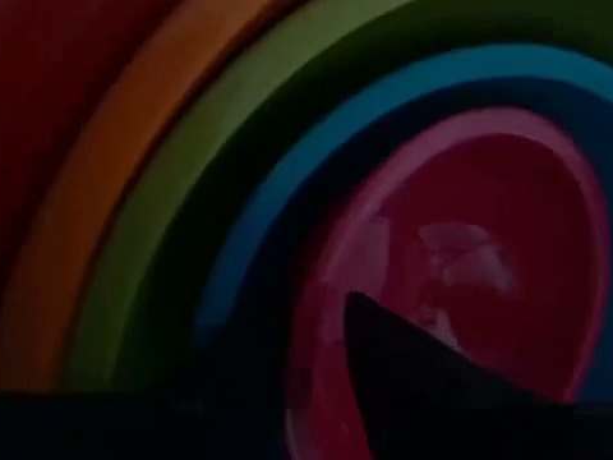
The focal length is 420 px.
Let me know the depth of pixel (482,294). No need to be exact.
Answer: 141 millimetres
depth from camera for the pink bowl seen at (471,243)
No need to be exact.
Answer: 138 millimetres
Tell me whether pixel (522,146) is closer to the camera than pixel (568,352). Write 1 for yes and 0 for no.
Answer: 1
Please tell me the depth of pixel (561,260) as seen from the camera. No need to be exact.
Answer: 141 millimetres
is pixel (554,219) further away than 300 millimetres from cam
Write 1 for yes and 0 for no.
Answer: 0
